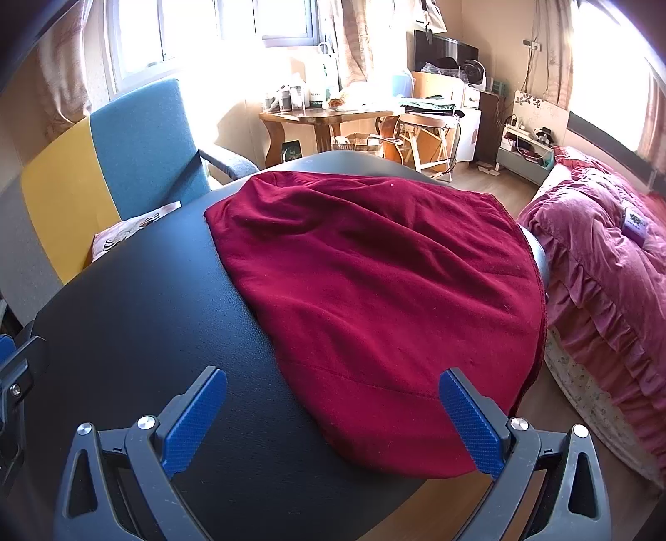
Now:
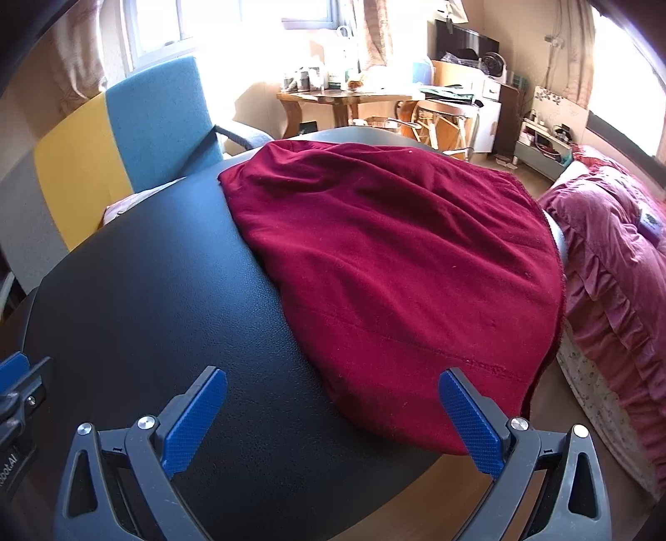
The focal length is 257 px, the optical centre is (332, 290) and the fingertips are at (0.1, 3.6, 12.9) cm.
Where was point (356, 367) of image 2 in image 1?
[347, 415]
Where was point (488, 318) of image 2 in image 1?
[467, 357]
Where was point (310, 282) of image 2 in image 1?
[300, 337]
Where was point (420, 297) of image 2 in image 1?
[402, 343]
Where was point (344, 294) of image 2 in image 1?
[332, 347]
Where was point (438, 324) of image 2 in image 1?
[420, 369]
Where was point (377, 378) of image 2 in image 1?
[366, 424]
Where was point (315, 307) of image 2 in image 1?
[306, 362]
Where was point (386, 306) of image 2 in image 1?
[371, 357]
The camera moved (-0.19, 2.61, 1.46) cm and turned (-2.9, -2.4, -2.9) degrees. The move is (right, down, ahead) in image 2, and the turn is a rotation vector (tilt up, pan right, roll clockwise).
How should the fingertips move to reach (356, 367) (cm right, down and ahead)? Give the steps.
Match in image 1: (347, 415)
Lens distortion: too large to triangulate
Estimated depth ≈ 15.8 cm
Right of the camera ≈ 1.5 cm
Down from the camera ≈ 4.9 cm
From the fingertips = (right, down, depth) − fingertips = (1.5, 4.9, 15.8) − (0.1, 3.6, 12.9) = (1.4, 1.3, 2.9) cm
Would closing now pinch that exact spot? no
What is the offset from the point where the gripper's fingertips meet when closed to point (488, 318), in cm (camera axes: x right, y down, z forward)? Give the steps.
Match in image 1: (467, 357)
Lens distortion: too large to triangulate
Estimated depth ≈ 16.9 cm
Right of the camera ≈ 11.8 cm
Down from the camera ≈ 2.1 cm
From the fingertips = (right, down, depth) − fingertips = (11.8, 2.1, 16.9) − (0.1, 3.6, 12.9) = (11.7, -1.5, 4.0) cm
Would closing now pinch that exact spot? no
